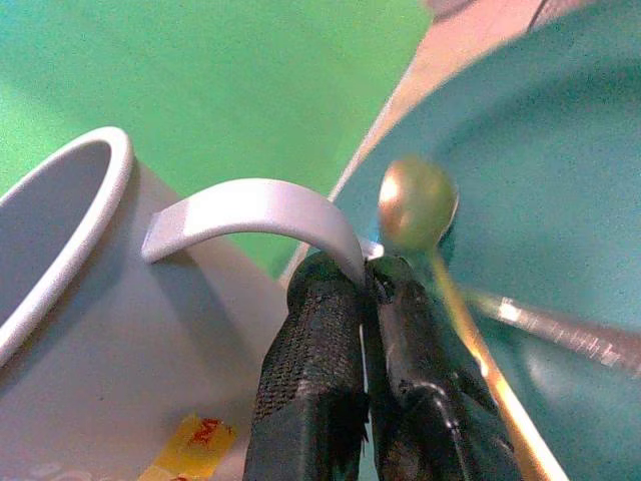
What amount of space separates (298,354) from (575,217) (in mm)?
126

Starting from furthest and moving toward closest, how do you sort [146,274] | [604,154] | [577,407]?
[604,154] → [577,407] → [146,274]

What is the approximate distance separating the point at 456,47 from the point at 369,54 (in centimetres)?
6.2

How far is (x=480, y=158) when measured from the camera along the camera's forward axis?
0.605 feet

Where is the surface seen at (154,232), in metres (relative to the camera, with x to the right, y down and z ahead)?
(-0.035, -0.002, 0.083)

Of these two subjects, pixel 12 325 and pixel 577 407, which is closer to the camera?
pixel 12 325

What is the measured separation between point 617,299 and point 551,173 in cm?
5.6

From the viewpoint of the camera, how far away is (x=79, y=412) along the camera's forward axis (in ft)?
0.256

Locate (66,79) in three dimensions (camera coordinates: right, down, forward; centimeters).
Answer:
(-14.4, -9.1, 22.5)

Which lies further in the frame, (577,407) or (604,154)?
(604,154)

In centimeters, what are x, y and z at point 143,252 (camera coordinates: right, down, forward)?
(-3.6, 0.2, 8.2)

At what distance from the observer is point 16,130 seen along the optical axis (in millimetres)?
222

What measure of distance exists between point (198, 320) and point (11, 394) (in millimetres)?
35

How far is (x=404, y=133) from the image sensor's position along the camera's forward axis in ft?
0.701

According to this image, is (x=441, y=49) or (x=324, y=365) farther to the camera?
(x=441, y=49)

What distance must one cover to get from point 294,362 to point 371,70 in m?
0.285

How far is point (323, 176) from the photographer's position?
1.008 feet

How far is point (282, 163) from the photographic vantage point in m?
0.291

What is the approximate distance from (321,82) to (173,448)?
25.4cm

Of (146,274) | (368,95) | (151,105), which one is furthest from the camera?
(368,95)

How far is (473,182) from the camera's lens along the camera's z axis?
186mm

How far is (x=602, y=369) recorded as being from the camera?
0.115m

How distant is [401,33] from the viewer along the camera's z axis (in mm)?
304
